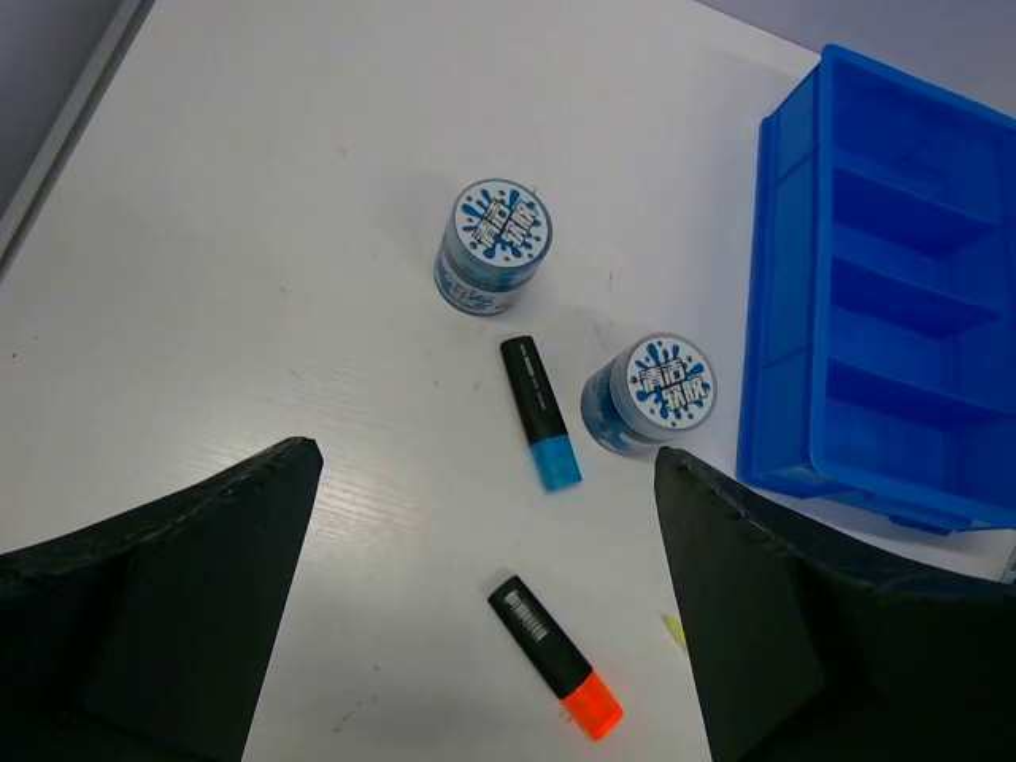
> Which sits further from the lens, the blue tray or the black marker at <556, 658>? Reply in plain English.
I think the blue tray.
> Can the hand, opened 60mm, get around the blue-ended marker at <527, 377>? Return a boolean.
True
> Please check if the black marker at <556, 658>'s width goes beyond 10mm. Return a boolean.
True
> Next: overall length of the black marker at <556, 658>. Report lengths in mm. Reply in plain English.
104mm, roughly.
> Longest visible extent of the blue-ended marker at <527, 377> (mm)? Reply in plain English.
Maybe 103mm.
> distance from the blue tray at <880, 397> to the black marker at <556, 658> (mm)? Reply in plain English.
Best guess: 311mm.
